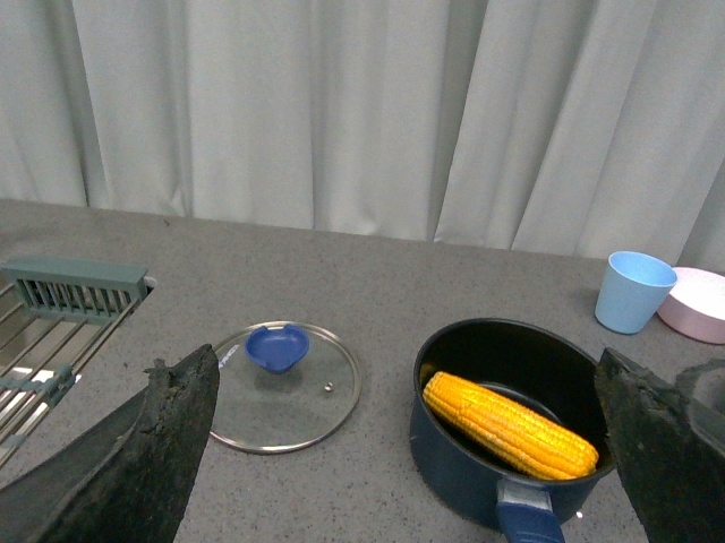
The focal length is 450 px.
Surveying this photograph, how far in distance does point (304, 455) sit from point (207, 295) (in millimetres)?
275

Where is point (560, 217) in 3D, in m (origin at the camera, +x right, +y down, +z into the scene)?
(0.301, -0.093, 0.685)

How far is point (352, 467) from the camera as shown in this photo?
0.39 m

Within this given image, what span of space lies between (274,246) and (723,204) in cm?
68.6

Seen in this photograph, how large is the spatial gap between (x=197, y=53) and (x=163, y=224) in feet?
0.88

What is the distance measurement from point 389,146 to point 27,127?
1.840ft

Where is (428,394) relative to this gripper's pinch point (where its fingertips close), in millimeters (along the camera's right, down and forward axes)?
(47, 81, 289)

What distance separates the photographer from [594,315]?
60.0 cm

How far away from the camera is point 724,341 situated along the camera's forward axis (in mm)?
556

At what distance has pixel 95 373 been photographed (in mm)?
463

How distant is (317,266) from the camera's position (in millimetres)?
655

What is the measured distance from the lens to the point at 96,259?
0.64 meters

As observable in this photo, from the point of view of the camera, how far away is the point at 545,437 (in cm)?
34.1

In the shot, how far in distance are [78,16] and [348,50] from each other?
35.6cm

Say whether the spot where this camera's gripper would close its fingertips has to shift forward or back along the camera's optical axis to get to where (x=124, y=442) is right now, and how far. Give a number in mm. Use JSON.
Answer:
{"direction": "back", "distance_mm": 34}

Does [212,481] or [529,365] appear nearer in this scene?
[212,481]

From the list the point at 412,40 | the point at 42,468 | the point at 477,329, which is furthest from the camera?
the point at 412,40

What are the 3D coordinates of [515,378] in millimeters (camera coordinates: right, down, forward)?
(154, 100, 453)

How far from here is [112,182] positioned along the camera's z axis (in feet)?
2.41

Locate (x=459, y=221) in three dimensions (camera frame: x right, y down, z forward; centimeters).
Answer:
(15.2, -9.0, 70.8)

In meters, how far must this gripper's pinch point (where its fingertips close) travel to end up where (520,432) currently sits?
0.29

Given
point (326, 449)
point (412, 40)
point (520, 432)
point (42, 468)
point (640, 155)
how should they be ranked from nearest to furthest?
point (42, 468) < point (520, 432) < point (326, 449) < point (412, 40) < point (640, 155)

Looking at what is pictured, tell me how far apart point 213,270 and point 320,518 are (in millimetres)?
387

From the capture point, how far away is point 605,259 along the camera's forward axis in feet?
2.37

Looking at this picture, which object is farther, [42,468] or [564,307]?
[564,307]

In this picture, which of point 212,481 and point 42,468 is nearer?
point 42,468

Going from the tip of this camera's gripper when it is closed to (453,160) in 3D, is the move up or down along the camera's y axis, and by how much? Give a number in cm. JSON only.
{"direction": "up", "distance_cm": 18.7}
